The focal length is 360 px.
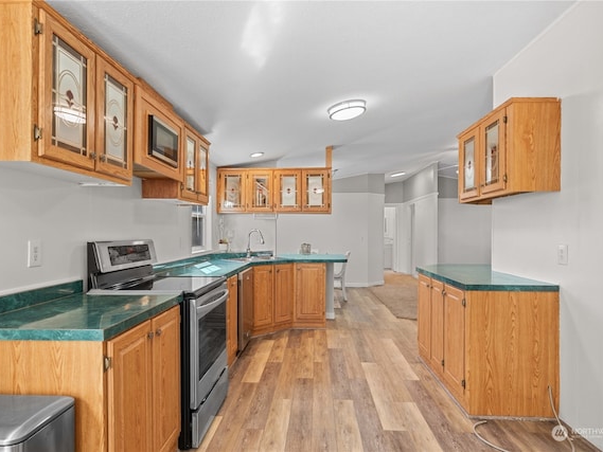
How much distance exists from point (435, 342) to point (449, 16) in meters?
2.47

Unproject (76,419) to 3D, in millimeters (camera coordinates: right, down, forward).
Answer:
(-827, 714, 1286)

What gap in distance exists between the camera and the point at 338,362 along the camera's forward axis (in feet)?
11.2

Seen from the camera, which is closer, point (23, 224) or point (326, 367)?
point (23, 224)

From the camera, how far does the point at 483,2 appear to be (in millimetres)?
2112

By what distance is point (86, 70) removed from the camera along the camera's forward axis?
163 centimetres

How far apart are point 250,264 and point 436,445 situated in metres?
2.47

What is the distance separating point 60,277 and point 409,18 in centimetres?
251

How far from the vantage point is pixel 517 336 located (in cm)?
240

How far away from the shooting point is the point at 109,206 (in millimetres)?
2401

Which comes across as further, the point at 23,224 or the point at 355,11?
the point at 355,11

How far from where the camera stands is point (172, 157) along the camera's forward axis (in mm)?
2624

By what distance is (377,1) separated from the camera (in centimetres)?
197

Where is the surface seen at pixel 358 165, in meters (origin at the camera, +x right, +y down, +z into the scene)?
(1.11, -1.18, 6.99)

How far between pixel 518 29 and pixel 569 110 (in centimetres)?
67

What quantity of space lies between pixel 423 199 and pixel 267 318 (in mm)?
5812

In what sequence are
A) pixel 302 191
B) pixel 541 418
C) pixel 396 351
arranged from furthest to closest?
pixel 302 191
pixel 396 351
pixel 541 418

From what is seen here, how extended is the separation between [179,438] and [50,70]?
199cm

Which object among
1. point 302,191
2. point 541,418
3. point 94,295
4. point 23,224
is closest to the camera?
point 23,224

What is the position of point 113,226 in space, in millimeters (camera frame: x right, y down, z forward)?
(-1315, 0, 2455)

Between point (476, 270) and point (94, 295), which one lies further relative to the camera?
point (476, 270)

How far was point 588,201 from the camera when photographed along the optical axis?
2183 millimetres

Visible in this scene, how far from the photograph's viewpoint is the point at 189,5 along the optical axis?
1.69m
